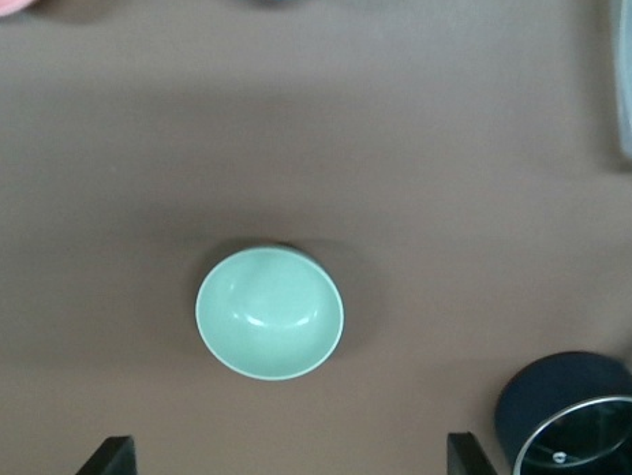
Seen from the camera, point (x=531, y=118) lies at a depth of 46.2cm.
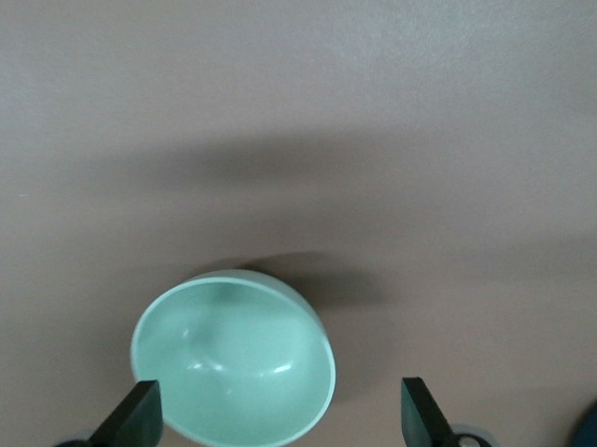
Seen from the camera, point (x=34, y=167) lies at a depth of 29.3cm.
